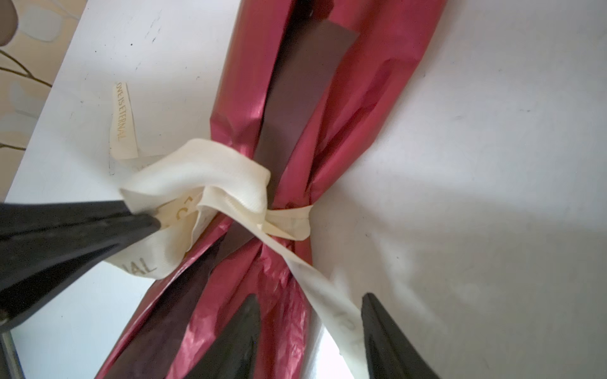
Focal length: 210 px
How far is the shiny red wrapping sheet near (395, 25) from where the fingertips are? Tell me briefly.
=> About 13.6 centimetres straight-line.
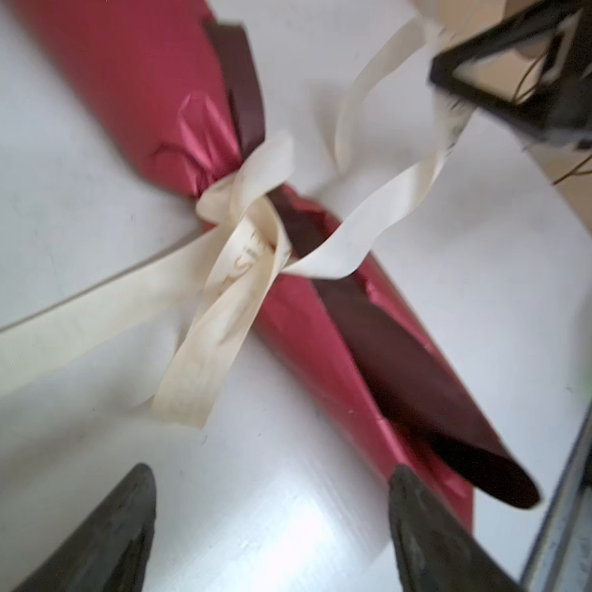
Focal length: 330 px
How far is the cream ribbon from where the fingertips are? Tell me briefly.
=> About 9.7 centimetres straight-line.
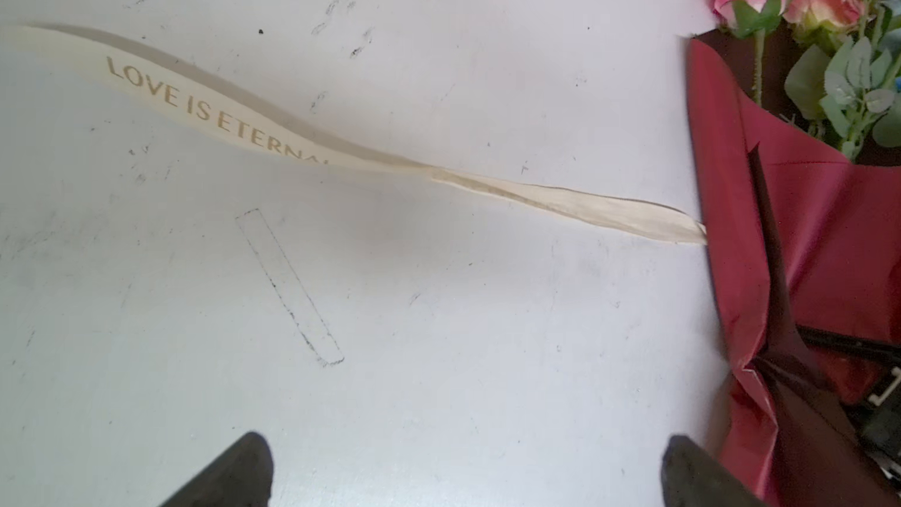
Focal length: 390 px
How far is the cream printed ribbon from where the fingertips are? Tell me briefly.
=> About 25.9 centimetres straight-line.
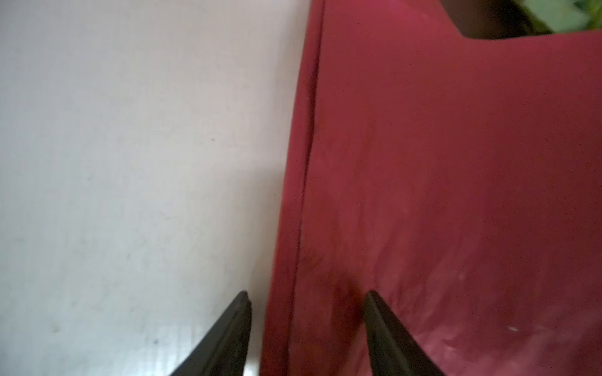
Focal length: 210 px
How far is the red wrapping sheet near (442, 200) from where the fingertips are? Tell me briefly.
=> About 9.0 centimetres straight-line.
